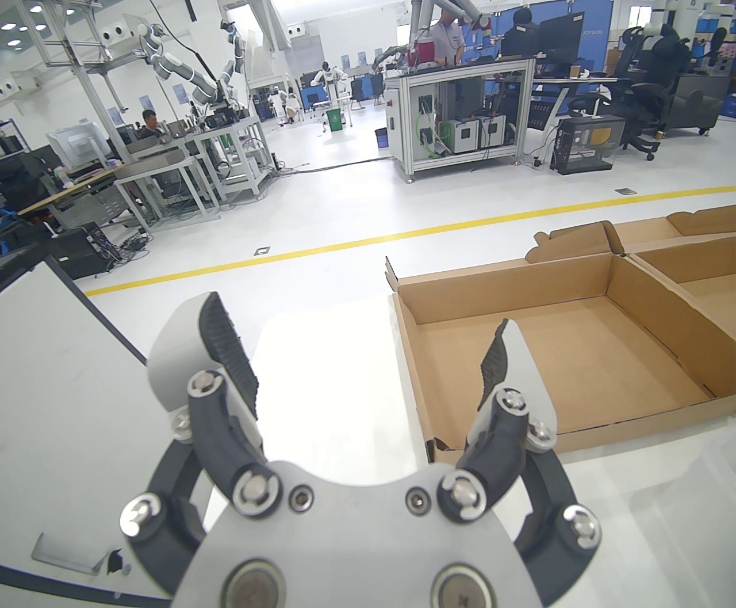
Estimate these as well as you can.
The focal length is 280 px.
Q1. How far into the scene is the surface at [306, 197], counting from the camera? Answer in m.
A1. Its depth is about 3.08 m.

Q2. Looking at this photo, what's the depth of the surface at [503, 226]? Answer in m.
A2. That's 1.93 m.

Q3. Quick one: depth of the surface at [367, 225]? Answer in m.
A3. I'd say 2.30 m.

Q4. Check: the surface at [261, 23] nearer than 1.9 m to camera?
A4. no

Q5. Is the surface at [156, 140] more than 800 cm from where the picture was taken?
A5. no

